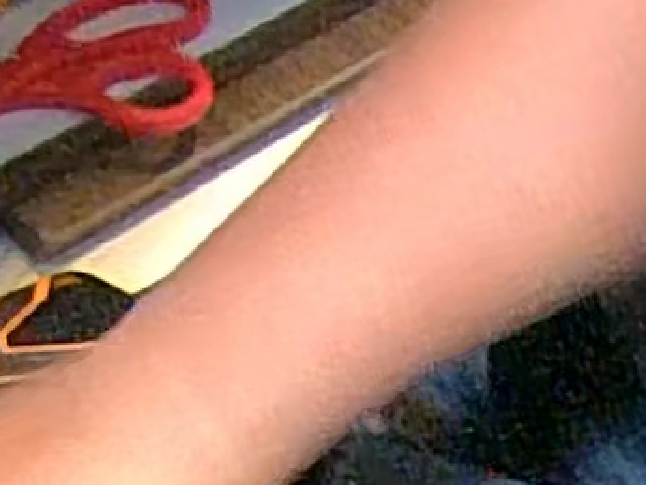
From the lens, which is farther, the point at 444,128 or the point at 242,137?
the point at 242,137

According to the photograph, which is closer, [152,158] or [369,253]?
[369,253]

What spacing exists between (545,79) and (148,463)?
0.11 m

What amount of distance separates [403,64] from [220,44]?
0.735ft

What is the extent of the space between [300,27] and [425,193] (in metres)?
0.25

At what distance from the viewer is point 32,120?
471 millimetres

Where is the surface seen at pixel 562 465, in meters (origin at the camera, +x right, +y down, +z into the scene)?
(0.091, 0.085, 0.517)

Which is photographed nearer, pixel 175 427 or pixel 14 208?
pixel 175 427

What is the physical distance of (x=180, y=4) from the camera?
516mm

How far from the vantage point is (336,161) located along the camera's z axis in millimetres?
293

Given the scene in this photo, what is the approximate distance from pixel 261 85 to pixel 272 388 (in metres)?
0.24

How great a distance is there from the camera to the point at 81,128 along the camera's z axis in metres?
0.47

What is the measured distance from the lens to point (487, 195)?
278 mm

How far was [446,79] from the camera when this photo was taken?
287 millimetres

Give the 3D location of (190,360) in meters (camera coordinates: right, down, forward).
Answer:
(-0.028, 0.025, 0.284)

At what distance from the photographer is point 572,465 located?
517mm

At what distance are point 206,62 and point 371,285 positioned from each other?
0.778 feet

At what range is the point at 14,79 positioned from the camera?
478 millimetres

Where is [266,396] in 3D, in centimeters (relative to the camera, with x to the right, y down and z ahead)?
(-1.2, 3.2, 27.9)

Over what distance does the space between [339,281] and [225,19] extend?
26.2cm

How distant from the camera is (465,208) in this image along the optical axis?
0.914 feet
